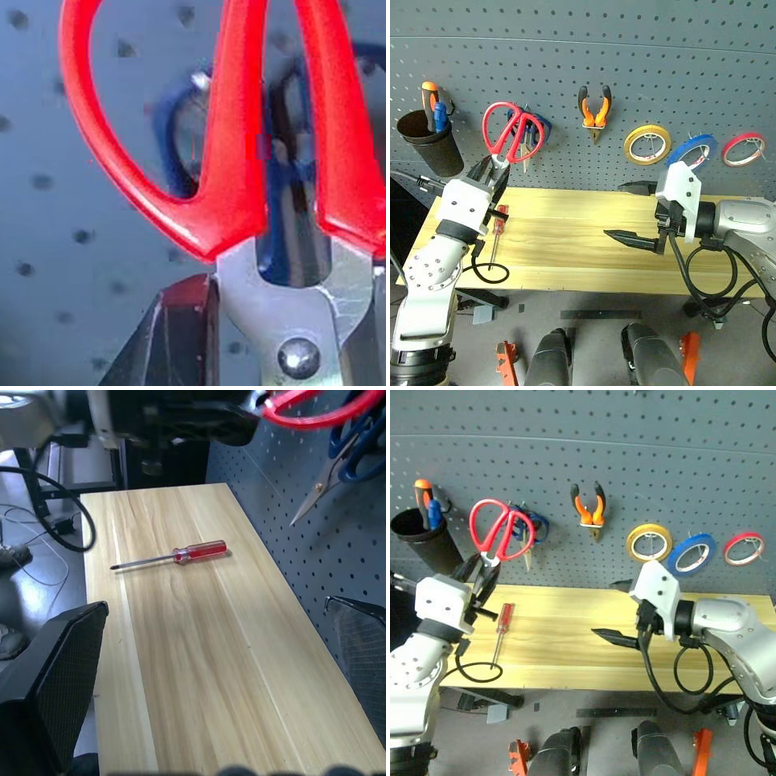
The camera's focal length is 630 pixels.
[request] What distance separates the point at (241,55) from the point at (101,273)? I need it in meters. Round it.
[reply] 0.14 m.
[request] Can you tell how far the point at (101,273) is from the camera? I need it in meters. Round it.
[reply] 0.24 m.
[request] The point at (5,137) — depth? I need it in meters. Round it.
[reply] 0.22 m.
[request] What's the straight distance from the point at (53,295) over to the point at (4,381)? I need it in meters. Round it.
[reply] 0.04 m.
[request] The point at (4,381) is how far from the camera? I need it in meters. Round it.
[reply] 0.25 m.
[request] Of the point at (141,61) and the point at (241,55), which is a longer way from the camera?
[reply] The point at (141,61).
